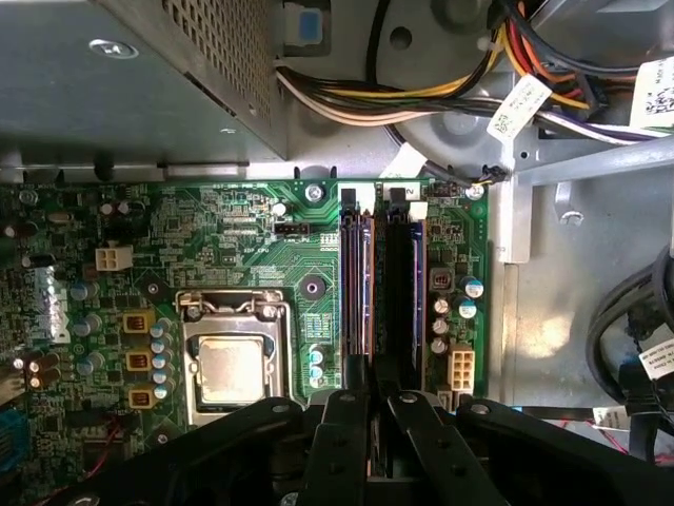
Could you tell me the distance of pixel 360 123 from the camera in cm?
18.2

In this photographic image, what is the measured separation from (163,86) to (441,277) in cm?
13.9

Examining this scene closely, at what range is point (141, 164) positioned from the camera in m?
0.195

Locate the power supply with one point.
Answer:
[105, 75]

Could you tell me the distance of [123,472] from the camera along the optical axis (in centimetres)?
8.0

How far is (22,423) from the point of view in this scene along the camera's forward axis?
20.2 centimetres

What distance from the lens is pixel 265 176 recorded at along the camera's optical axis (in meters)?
0.195

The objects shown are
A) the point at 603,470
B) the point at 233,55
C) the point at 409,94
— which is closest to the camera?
the point at 603,470

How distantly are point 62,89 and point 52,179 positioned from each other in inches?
5.65

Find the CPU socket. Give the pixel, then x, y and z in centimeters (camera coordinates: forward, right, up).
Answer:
(232, 369), at (19.4, -4.9, -5.2)

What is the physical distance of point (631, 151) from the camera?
0.366 feet

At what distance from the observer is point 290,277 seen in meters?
0.193

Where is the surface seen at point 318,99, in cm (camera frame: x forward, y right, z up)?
(17.4, -0.8, 6.6)

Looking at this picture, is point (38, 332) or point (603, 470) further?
point (38, 332)

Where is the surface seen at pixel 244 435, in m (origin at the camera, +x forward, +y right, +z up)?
(0.095, -0.021, -0.041)

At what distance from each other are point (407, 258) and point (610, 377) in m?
0.122

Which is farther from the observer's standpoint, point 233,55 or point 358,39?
point 358,39

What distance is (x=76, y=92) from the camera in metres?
0.081
